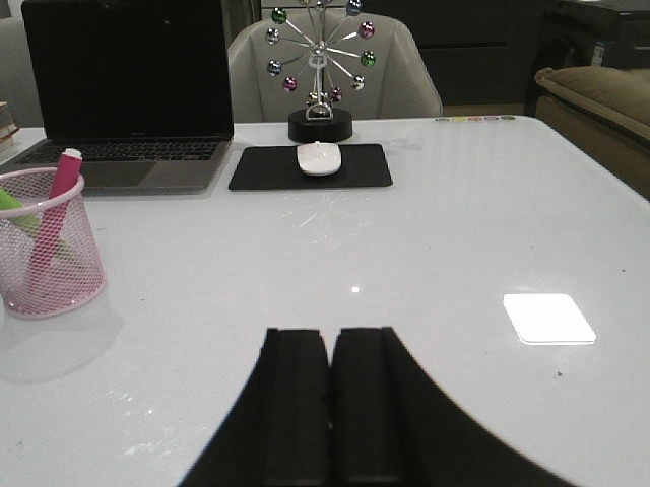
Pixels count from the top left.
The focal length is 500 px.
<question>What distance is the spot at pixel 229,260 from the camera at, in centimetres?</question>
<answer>Somewhere near 48.2cm.</answer>
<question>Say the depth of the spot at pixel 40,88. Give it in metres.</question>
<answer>It's about 0.781m away.</answer>
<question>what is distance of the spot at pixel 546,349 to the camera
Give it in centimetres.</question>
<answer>Somewhere near 36.4cm.</answer>
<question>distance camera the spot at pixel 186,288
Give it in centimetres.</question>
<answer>Somewhere near 44.3cm.</answer>
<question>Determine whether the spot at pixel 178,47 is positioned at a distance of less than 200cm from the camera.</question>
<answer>yes</answer>
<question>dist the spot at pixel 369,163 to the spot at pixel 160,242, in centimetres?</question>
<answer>About 30.8cm.</answer>
